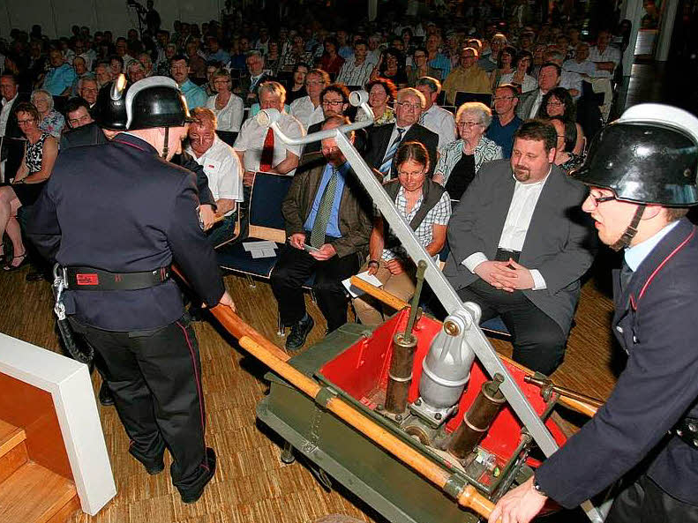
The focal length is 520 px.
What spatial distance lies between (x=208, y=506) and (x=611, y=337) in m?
3.03

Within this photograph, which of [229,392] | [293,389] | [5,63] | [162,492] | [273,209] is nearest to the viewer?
[293,389]

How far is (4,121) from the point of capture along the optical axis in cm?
586

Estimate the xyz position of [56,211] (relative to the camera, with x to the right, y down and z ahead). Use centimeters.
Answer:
(-117, -20, 203)

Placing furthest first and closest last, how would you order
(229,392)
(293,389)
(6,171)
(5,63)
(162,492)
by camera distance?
1. (5,63)
2. (6,171)
3. (229,392)
4. (162,492)
5. (293,389)

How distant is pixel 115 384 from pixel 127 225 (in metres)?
0.88

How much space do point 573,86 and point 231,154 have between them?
17.2 ft

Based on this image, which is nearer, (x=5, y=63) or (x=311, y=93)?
(x=311, y=93)

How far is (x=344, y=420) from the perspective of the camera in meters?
1.53

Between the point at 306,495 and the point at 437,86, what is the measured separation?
453 cm

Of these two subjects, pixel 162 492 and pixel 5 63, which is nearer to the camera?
pixel 162 492

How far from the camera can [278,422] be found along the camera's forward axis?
1.83 metres

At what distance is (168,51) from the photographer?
10.4 metres

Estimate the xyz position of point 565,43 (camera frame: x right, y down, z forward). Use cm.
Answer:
(370, -373, 893)

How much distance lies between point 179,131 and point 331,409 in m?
1.32

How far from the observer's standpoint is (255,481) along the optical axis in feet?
8.87

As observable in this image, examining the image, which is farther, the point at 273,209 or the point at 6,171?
the point at 6,171

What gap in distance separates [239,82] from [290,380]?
8.93 metres

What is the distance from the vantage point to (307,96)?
6.31m

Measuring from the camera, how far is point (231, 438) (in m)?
2.97

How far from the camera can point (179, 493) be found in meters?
2.62

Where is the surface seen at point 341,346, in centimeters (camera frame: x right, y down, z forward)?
(-3, 32, 192)

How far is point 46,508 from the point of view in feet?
7.66
